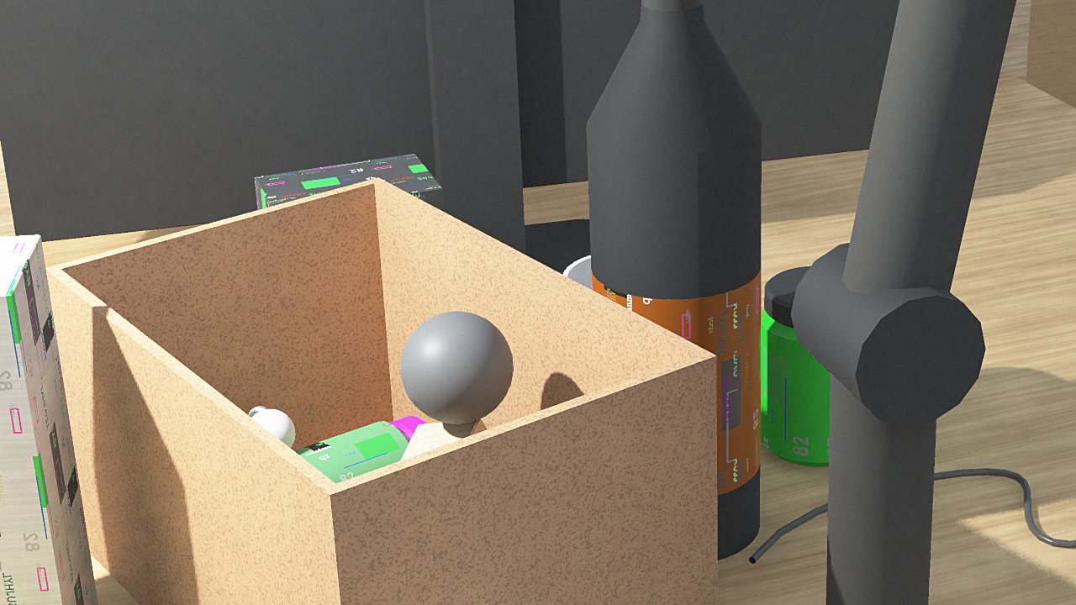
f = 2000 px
How much jaw opening does the ball require? Tell me briefly. 0.054 m wide.
